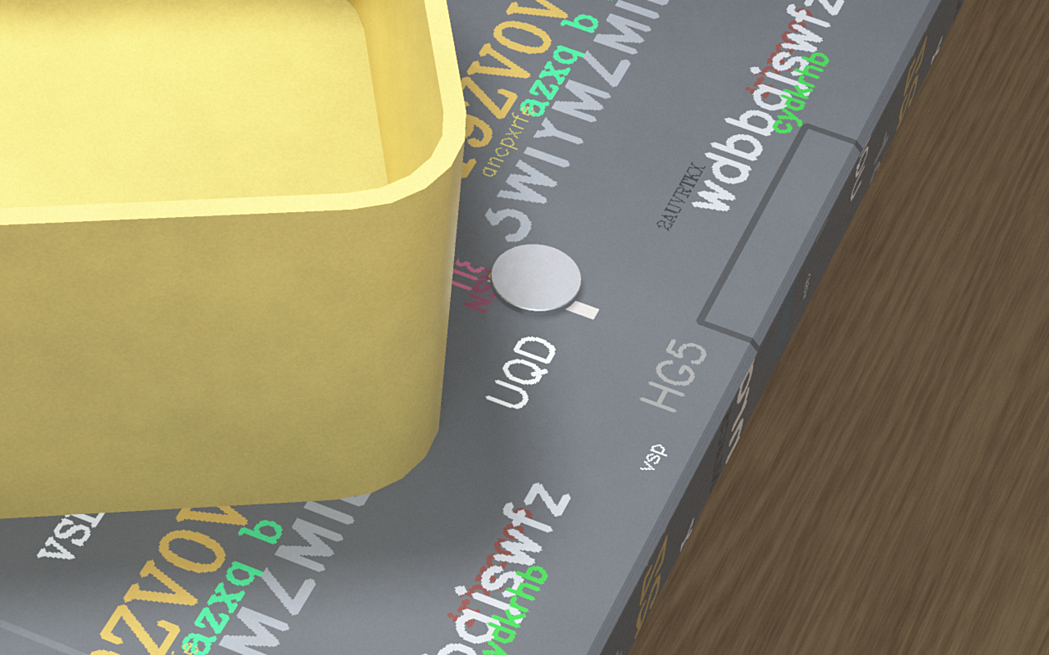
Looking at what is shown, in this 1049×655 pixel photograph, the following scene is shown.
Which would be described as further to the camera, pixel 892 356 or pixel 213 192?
pixel 892 356

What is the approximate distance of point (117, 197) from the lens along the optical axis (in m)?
0.76

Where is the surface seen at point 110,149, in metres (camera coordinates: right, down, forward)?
(-0.091, -0.039, 0.771)

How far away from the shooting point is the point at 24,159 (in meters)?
0.77

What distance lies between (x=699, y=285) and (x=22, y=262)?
172 mm

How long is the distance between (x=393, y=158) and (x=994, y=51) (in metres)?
1.03

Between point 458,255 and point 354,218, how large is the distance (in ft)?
0.36

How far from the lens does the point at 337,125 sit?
781 millimetres

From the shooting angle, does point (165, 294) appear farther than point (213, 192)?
No

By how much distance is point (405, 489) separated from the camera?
0.72m

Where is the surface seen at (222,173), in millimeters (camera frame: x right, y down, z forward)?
(-66, -34, 768)

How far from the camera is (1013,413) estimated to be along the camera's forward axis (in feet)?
5.21

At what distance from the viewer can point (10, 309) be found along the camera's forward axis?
65.8 cm

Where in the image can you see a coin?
(536, 280)

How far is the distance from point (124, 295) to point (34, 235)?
0.02 metres

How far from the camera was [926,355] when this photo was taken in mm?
1607

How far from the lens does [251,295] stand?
66.4 cm

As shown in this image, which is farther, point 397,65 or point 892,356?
point 892,356
